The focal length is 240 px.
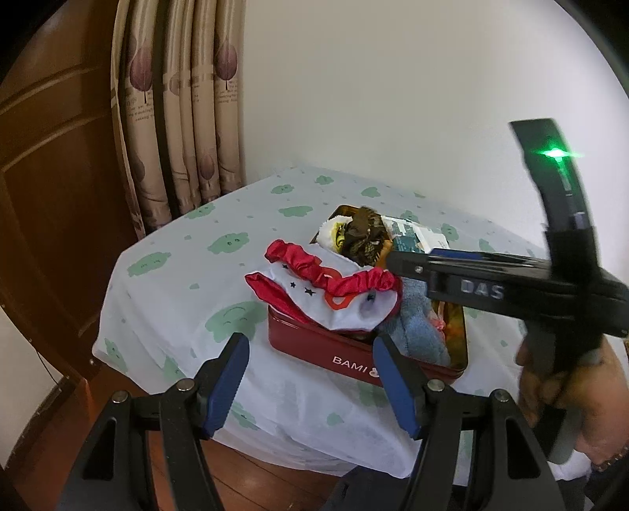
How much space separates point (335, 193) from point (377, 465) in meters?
0.52

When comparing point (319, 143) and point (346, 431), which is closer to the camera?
point (346, 431)

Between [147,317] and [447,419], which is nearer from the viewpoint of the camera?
[447,419]

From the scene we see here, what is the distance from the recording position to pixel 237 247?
333 millimetres

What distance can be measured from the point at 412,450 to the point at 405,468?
0.062ft

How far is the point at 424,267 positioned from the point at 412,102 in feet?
1.80

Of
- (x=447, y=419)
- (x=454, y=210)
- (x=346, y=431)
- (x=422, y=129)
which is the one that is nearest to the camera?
(x=447, y=419)

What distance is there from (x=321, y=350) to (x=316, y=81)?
0.68m

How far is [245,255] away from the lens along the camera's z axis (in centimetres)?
31.9

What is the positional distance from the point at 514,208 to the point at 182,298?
75.0 cm

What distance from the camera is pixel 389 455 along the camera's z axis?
0.484 feet

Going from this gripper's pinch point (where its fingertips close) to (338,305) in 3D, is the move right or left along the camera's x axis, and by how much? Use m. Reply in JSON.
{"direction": "right", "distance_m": 0.021}

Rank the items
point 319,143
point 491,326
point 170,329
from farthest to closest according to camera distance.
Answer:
point 319,143 → point 491,326 → point 170,329

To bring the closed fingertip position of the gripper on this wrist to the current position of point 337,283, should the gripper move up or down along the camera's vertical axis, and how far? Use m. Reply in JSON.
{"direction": "up", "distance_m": 0.024}

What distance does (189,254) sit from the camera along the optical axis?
310 millimetres

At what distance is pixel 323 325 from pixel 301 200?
1.220 feet

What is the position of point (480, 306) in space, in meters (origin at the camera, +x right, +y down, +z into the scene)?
(0.080, 0.017, 0.092)

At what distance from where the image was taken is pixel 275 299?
17.5 centimetres

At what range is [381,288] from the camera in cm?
17.9

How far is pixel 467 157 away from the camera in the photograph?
0.46 metres

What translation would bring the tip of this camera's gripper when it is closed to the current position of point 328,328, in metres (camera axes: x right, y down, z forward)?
(0.013, 0.006, 0.036)

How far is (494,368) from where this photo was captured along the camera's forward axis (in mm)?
205

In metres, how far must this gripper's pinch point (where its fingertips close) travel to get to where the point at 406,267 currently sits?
0.08

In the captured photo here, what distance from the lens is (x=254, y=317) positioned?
0.784 feet

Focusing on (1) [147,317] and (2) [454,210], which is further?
(2) [454,210]

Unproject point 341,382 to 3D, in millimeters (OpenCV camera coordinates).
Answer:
(27, 96, 192)

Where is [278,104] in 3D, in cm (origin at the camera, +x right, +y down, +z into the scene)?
(-9.7, -51.2, 61.3)
